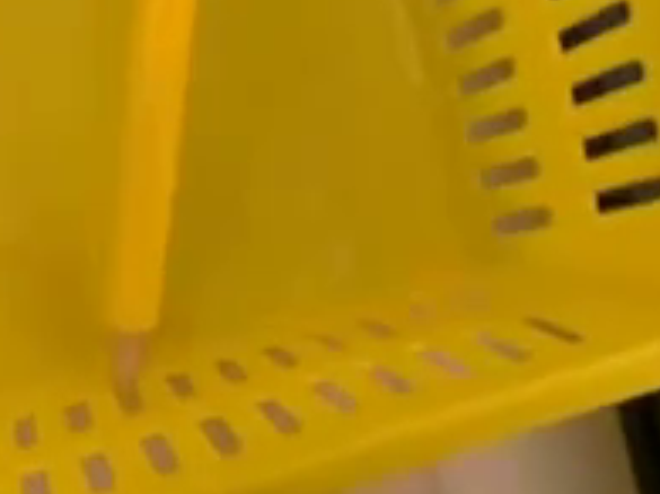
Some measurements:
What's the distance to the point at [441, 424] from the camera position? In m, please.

0.112m

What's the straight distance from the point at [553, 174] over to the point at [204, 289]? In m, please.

0.052m

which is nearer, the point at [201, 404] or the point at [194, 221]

the point at [201, 404]

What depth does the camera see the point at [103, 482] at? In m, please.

0.113m

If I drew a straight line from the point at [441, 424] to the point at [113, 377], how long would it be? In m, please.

0.060m

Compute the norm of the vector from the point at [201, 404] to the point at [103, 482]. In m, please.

0.023m

